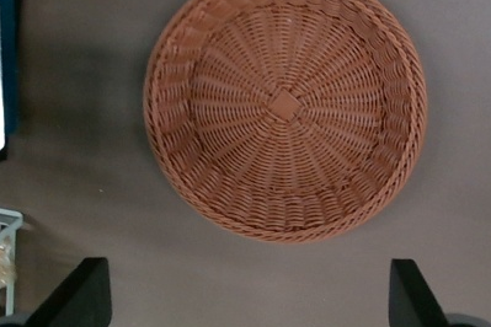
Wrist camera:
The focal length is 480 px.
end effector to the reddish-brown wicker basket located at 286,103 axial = 15 inches
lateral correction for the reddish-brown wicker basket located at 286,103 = right
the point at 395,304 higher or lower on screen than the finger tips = lower
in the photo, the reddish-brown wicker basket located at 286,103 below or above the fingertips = above
